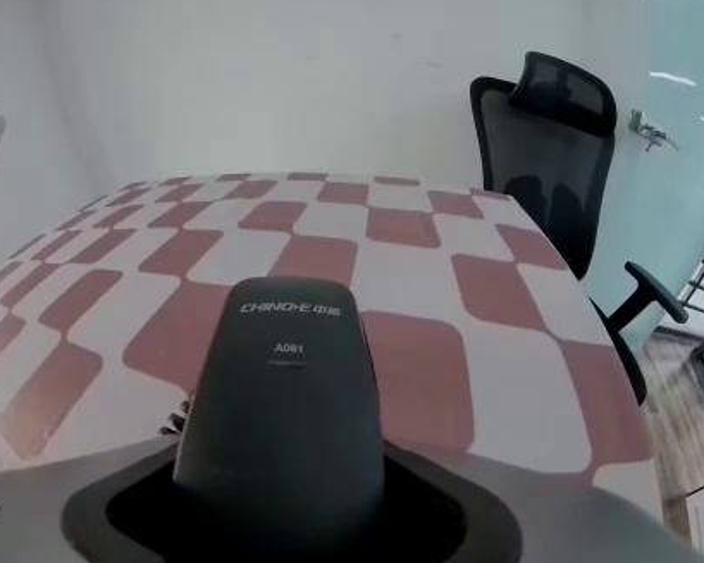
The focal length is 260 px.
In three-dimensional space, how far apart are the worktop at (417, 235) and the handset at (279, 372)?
8.6 inches.
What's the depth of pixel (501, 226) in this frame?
11.8 inches.
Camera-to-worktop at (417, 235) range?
10.3 inches.
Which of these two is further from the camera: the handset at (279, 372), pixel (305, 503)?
The handset at (279, 372).
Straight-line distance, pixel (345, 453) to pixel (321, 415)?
0.5 inches.
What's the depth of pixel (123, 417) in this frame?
3.5 inches.
